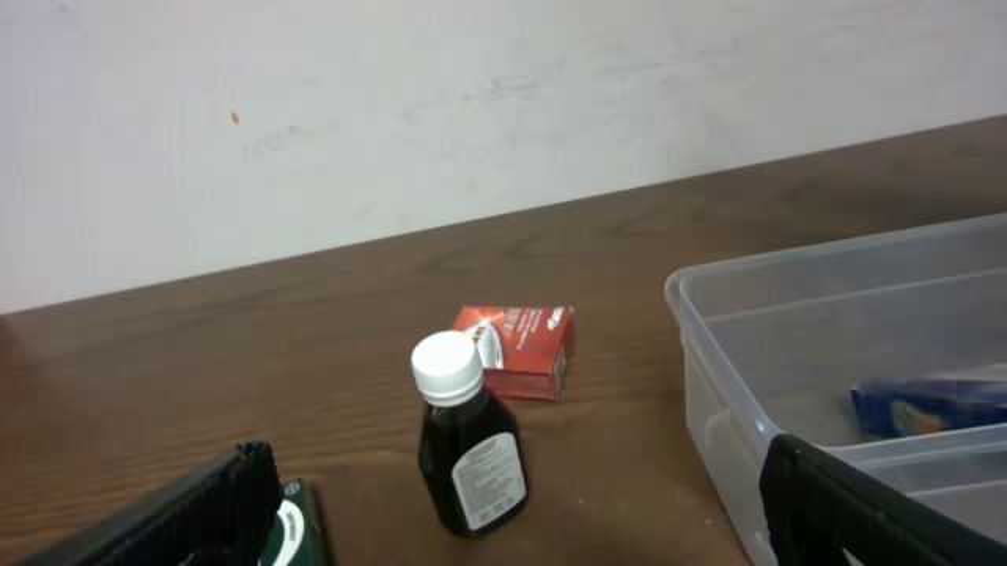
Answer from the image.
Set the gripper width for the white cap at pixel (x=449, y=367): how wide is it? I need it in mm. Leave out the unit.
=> 29
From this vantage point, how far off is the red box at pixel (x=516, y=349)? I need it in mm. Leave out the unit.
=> 342
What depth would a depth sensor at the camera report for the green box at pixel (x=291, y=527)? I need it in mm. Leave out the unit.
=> 260
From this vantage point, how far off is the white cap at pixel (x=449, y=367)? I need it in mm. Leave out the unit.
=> 217
